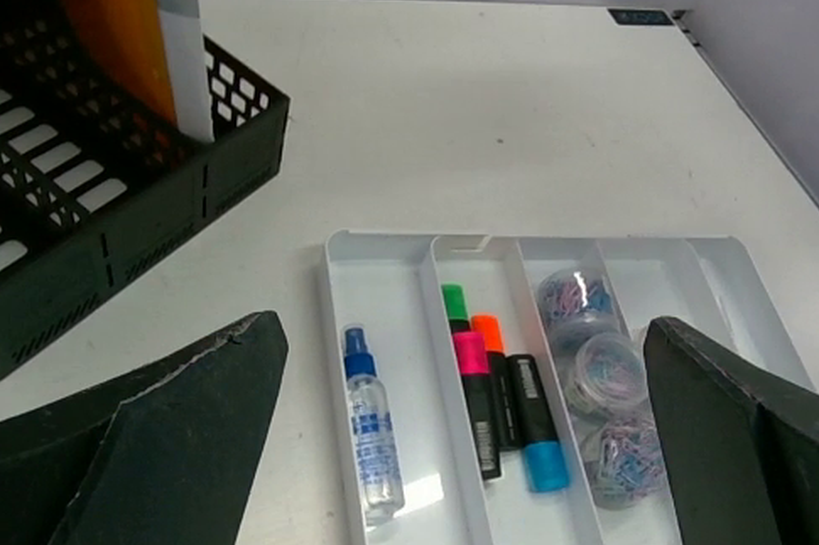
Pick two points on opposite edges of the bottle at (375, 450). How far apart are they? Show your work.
True size ≈ 13.4 cm
Endpoints: (354, 326), (387, 521)
Apparent size = sqrt((387 - 354)^2 + (521 - 326)^2) = 198 px
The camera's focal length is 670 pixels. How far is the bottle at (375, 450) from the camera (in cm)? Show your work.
Distance from the camera = focal length * true size / apparent size = 670 * 13.4 / 198 = 45.3 cm
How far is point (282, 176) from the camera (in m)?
0.559
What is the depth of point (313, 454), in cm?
44.2
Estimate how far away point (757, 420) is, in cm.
8.8
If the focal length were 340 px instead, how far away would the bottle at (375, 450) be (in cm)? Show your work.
Distance from the camera = focal length * true size / apparent size = 340 * 13.4 / 198 = 23.0 cm
